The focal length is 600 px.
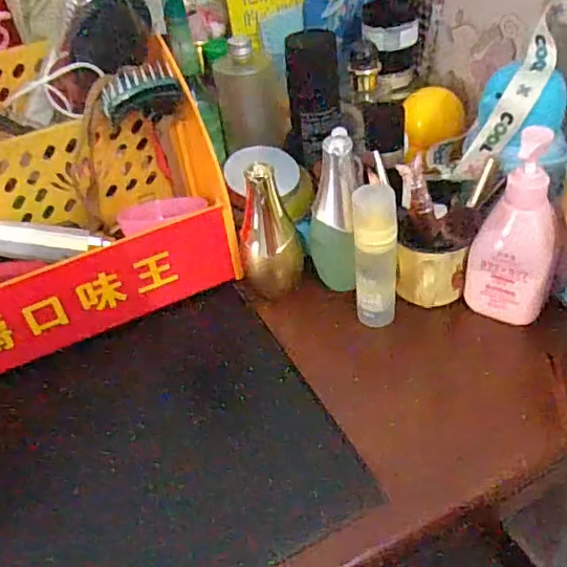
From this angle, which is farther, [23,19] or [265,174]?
[23,19]

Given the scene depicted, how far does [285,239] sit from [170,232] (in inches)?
4.20

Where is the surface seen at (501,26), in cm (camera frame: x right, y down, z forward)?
(20.0, -23.5, 54.6)

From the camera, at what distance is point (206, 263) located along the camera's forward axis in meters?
0.574

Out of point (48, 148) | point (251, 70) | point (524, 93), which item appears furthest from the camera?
point (251, 70)

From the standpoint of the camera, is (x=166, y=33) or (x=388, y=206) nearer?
(x=388, y=206)

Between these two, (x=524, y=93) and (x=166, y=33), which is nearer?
(x=524, y=93)

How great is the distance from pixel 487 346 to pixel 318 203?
0.211m

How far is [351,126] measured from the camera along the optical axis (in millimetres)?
627

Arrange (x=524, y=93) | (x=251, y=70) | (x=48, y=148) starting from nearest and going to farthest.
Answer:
(x=524, y=93) < (x=48, y=148) < (x=251, y=70)

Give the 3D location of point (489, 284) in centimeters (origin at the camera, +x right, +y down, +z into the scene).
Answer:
(17.6, 0.1, 50.7)

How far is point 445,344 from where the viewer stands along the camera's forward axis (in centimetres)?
56.3

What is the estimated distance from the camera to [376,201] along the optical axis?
1.564ft

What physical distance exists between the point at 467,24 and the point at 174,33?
0.284 m

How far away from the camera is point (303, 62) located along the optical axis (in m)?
0.587

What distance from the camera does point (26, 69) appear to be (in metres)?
0.586

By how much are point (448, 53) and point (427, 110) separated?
81 mm

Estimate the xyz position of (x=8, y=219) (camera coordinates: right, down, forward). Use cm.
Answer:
(-26.1, -6.1, 56.7)

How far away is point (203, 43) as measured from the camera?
2.131 ft

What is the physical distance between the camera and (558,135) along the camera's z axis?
1.669ft

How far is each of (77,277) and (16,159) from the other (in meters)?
0.129

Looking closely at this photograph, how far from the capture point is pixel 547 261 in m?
0.478

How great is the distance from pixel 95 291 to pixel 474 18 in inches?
17.23
